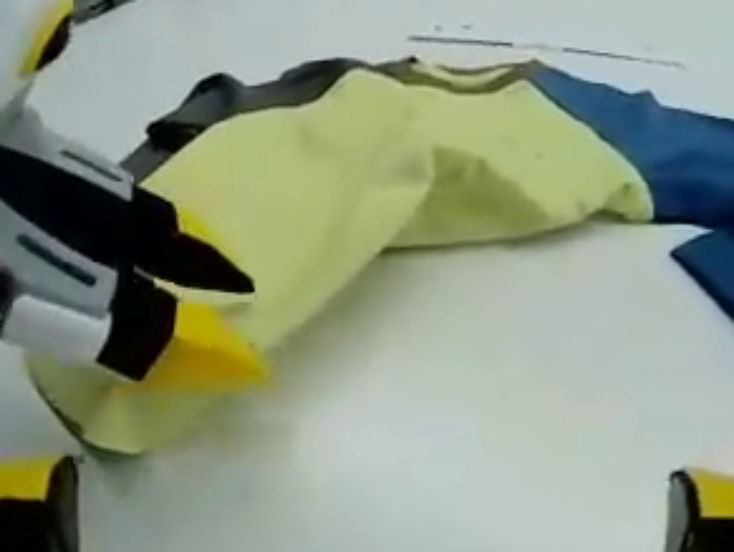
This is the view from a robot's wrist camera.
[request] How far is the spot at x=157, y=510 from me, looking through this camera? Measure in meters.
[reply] It's about 0.176 meters away.
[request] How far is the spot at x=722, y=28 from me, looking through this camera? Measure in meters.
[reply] It's about 0.452 meters away.
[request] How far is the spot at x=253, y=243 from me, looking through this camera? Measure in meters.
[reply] It's about 0.288 meters away.
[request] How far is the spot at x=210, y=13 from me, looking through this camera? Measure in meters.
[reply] It's about 0.949 meters away.
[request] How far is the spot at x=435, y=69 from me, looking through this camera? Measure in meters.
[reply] It's about 0.438 meters away.
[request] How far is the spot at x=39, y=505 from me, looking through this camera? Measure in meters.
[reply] It's about 0.077 meters away.
